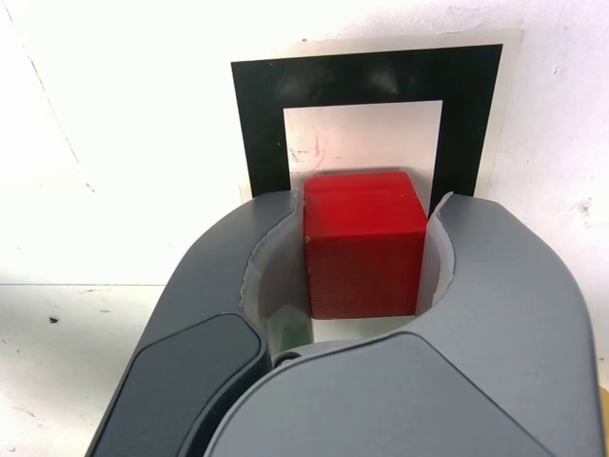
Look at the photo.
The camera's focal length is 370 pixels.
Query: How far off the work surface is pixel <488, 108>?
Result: about 0.000 m
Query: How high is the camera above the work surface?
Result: about 0.149 m
